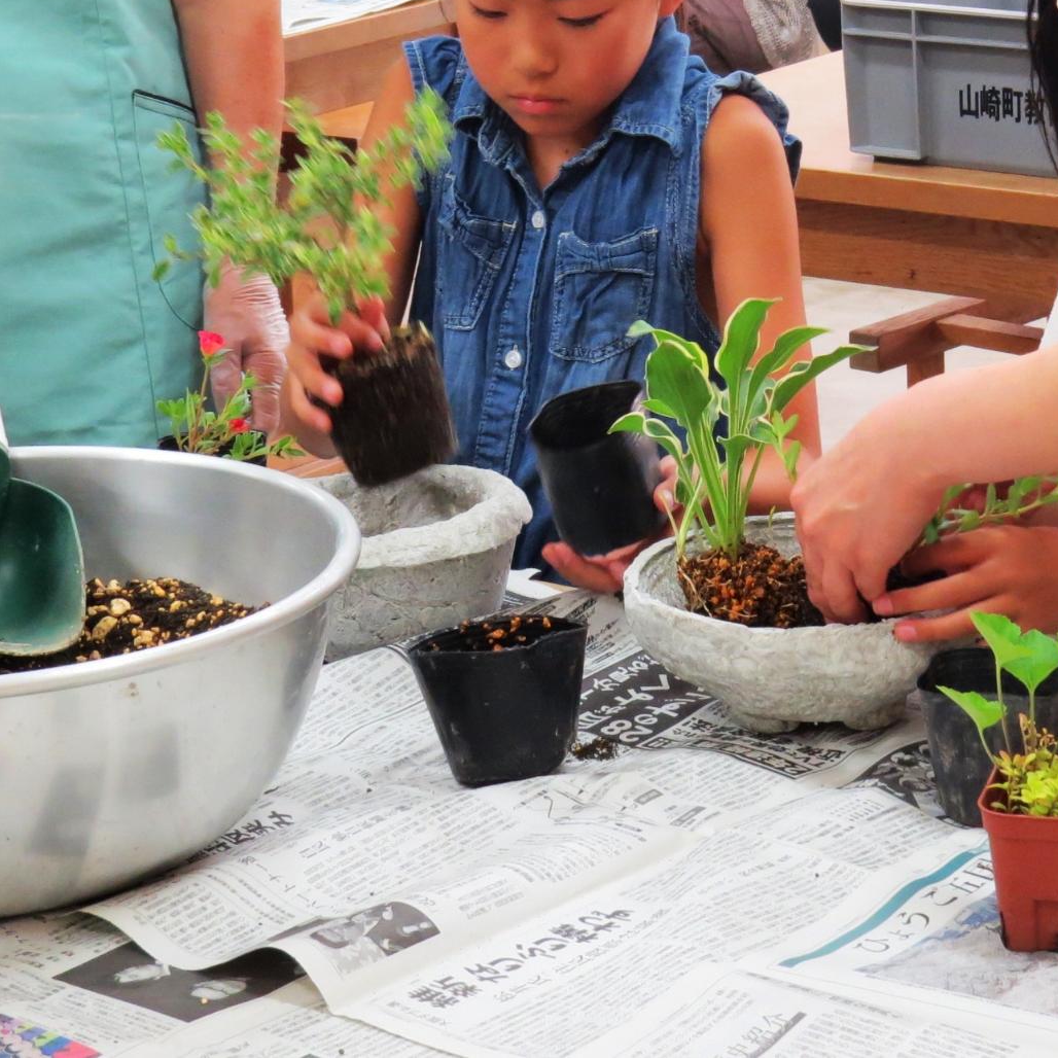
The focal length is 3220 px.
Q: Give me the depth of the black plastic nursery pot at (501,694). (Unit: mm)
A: 1776 mm.
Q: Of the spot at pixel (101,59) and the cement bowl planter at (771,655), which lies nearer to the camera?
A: The cement bowl planter at (771,655).
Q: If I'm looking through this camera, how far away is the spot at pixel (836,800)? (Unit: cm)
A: 177.1 cm.
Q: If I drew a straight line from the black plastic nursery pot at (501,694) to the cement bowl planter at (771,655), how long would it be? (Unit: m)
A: 0.152 m.
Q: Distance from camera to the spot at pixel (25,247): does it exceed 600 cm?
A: No.
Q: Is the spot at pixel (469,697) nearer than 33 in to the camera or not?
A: No.
